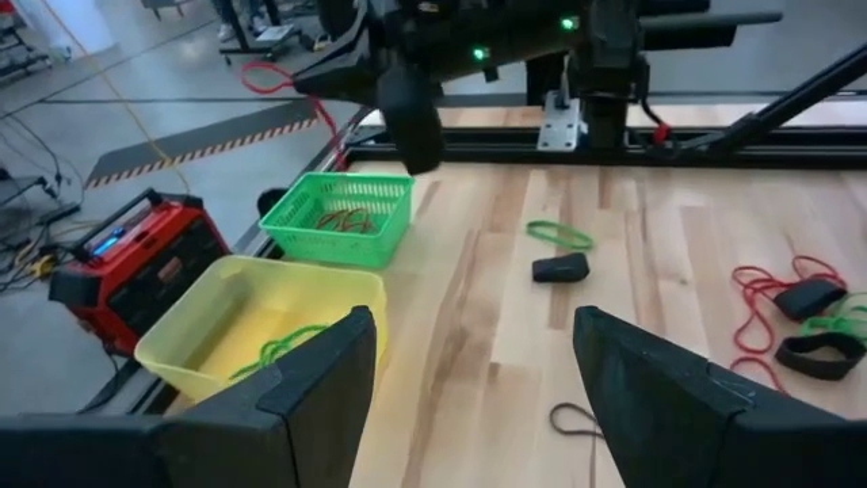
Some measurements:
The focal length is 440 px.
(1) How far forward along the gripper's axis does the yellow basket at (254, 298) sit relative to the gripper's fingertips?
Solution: Approx. 31.5 cm
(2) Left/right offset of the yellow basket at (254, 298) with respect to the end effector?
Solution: 20.3 cm left
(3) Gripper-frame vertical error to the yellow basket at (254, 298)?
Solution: 15.1 cm down
